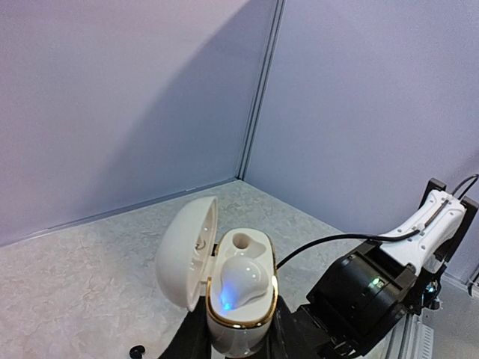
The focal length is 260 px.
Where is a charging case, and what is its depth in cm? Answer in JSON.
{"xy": [188, 267], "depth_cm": 7.5}
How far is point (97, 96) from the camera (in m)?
0.509
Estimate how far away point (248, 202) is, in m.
0.873
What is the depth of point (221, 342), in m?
0.072
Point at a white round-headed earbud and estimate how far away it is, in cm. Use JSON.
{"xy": [245, 280], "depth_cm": 7.3}
